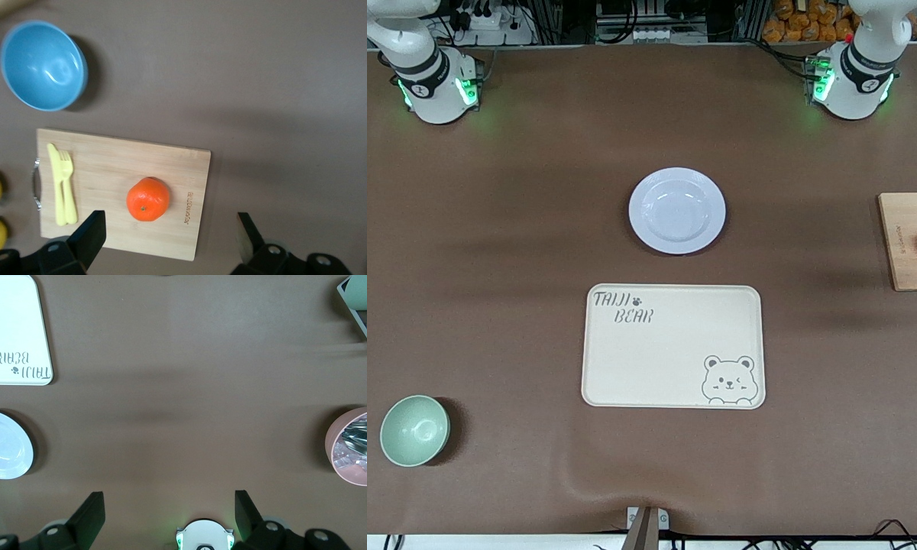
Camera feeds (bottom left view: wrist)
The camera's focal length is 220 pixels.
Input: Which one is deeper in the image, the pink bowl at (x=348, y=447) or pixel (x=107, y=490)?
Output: pixel (x=107, y=490)
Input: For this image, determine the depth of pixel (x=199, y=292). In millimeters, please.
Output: 504 millimeters
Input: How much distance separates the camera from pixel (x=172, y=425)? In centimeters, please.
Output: 61.0 centimeters
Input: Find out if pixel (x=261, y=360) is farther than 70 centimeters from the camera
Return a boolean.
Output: false
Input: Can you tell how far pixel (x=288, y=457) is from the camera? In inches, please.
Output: 24.3 inches
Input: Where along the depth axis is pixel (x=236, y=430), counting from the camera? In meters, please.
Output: 0.604 meters
